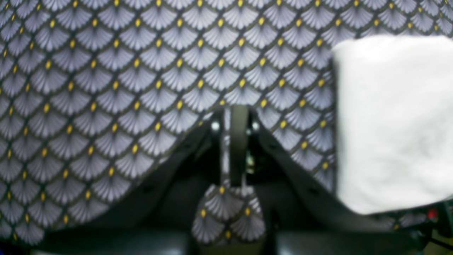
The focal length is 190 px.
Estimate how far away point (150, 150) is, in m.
0.174
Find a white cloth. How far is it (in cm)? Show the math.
Location: (394, 69)
Edge pixels: (392, 36), (398, 209)
Size in the image = √((398 − 392)² + (209 − 36)²) = 173 px
Actual size ≈ 13.9 cm
Distance from the camera = focal length × actual size ÷ size in the image = 190 × 13.9 ÷ 173 = 15.3 cm
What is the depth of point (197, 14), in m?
0.179
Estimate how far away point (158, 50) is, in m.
0.177
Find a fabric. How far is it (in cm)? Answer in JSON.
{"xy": [121, 69], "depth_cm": 17.5}
